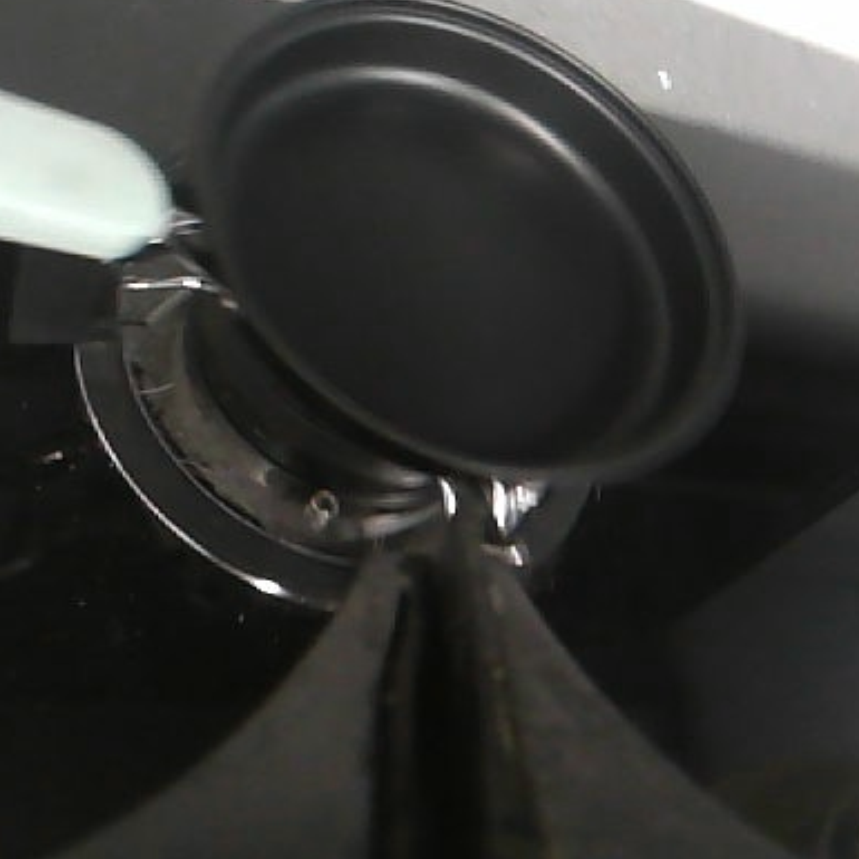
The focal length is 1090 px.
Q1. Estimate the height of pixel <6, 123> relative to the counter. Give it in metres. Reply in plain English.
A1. Pixel <6, 123> is 0.110 meters above the counter.

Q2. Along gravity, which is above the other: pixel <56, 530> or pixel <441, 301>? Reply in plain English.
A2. Of pixel <56, 530> and pixel <441, 301>, pixel <441, 301> is higher.

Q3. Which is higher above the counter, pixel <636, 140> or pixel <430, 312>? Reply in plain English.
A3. The one that's higher is pixel <636, 140>.

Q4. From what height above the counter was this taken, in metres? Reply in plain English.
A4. The lens's height over the counter is 0.285 meters.

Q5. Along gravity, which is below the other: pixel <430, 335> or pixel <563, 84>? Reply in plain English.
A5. The one that's lower is pixel <430, 335>.

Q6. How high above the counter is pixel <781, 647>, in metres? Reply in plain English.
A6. Pixel <781, 647> is 0.000 meters above the counter.

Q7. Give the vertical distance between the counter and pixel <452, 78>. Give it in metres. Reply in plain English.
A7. Relative to the counter, the height of pixel <452, 78> is 0.072 meters.

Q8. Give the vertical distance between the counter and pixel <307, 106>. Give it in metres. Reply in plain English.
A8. Pixel <307, 106> is 0.067 meters above the counter.

